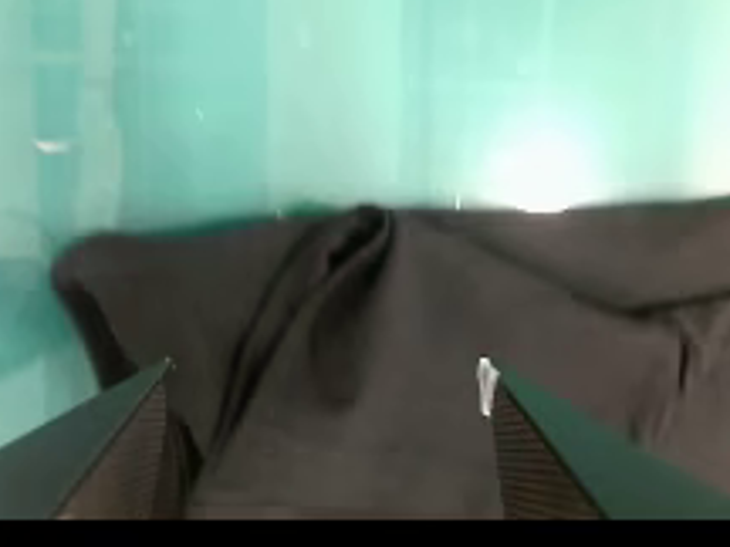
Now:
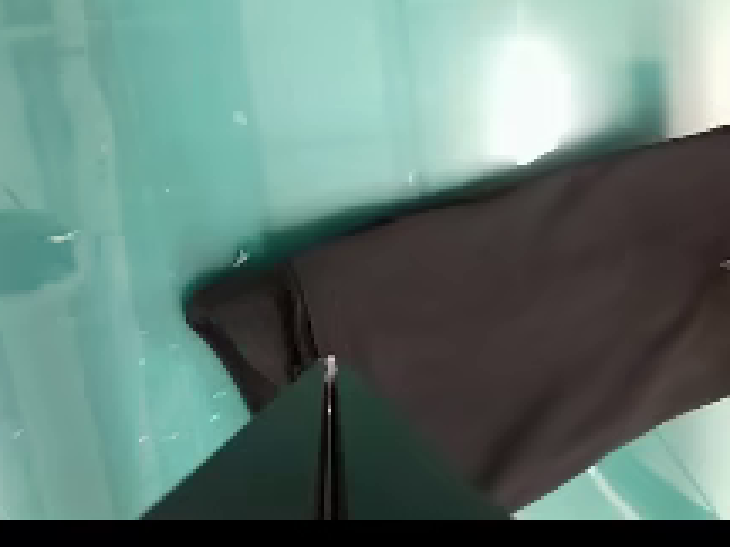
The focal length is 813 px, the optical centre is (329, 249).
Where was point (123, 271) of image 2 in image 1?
[115, 202]
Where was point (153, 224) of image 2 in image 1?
[166, 148]
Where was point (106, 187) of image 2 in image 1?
[112, 85]
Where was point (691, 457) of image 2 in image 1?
out of view
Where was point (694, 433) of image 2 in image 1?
out of view
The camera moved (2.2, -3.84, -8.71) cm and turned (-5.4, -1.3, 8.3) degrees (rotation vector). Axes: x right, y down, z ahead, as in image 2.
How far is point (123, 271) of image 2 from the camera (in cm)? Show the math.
In image 1: (115, 202)
Lens distortion: small
With the camera's turn undone = (115, 202) rotated by (5.4, 1.3, -8.3) degrees = (123, 156)
Parallax in y = 156 - 271 = -115 px
Pixels from centre = 156 - 249 = -93 px
Depth = (focal length * move down - pixels from centre * move ahead) / parallax = (813 * (-3.84) - (-93) * (-8.71)) / (-115) = (-3121.92 - 810.03) / (-115) = -3931.95 / (-115) = 34.2 cm
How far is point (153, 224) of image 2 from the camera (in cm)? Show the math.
In image 1: (166, 148)
Lens distortion: small
With the camera's turn undone = (166, 148) rotated by (5.4, 1.3, -8.3) degrees = (164, 94)
Parallax in y = 94 - 224 = -130 px
Pixels from centre = 94 - 249 = -155 px
Depth = (focal length * move down - pixels from centre * move ahead) / parallax = (813 * (-3.84) - (-155) * (-8.71)) / (-130) = (-3121.92 - 1350.05) / (-130) = -4471.97 / (-130) = 34.4 cm
